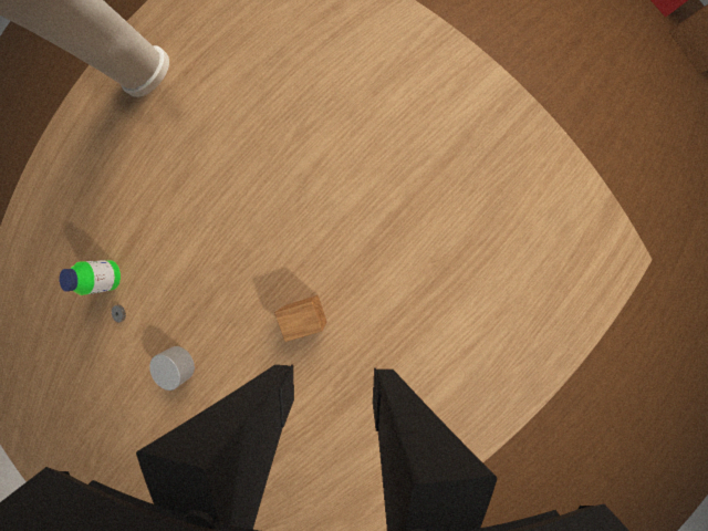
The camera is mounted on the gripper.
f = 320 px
Question: How far is the block at (x=301, y=319) from where the picture was taken? Roughly is fine.
Answer: Looks like 0.34 metres.

Question: Could you work out the distance between the bottle at (x=91, y=277) and the cylinder at (x=172, y=367)? Roughly is fine.
Answer: 0.17 metres

Question: What distance separates the spot at (x=615, y=105) from the block at (x=301, y=319)? Roughly is fine.
Answer: That's roughly 1.86 metres.

Question: Say which is more distant from the camera: the spot at (x=325, y=75) or the spot at (x=615, y=105).
Answer: The spot at (x=615, y=105), I'd say.

Question: Could you estimate how far the spot at (x=137, y=384) is from the camera? Roughly is fine.
Answer: Looks like 0.41 metres.

Question: Give the depth of the cylinder at (x=172, y=367) relative to the camera. Roughly is fine.
Answer: About 0.36 metres from the camera.

